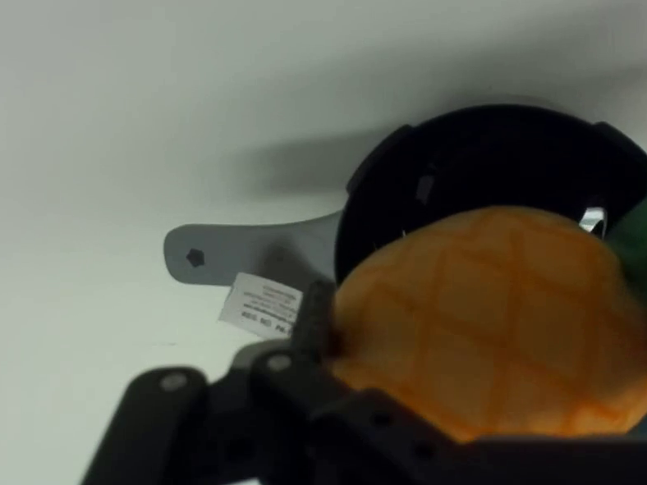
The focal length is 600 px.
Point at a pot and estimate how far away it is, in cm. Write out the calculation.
Location: (498, 149)
Edge pixels: (344, 206), (638, 148)
Apparent size = √((638 − 344)² + (206 − 148)²) = 300 px
Physical size ≈ 9.4 cm
Distance = focal length × physical size ÷ apparent size = 600 × 9.4 ÷ 300 = 18.8 cm
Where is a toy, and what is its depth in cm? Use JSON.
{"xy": [498, 313], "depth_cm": 14.3}
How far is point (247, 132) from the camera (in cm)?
28.8
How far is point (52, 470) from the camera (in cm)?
34.2
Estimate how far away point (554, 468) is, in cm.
9.0
